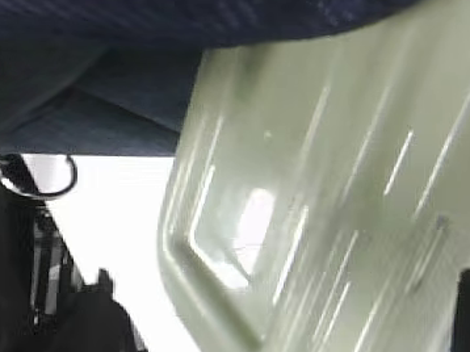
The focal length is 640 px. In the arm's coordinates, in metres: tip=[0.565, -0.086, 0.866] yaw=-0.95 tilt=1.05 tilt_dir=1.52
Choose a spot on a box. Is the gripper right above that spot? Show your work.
Box: at (368, 181)
Going straight down, the gripper lands at: (405, 312)
Gap right in the image ≈ -0.003 m
Gap up in the image ≈ 0.028 m
Image right, in the arm's axes = (cos(yaw), sin(yaw)) = (cos(-0.95), sin(-0.95)) = (0.582, -0.813)
Image up, in the arm's axes = (-sin(yaw), cos(yaw)) = (0.813, 0.582)
Move = gap right * image right + gap up * image up = -0.003 * (0.582, -0.813) + 0.028 * (0.813, 0.582) = (0.021, 0.019) m
New position = tip + move = (0.565, -0.086) + (0.021, 0.019) = (0.586, -0.067) m
Length of the move = sqrt(0.021^2 + 0.019^2) = 0.028 m
Lined up (within 0.02 m)? 0.028 >= 0.02, so no
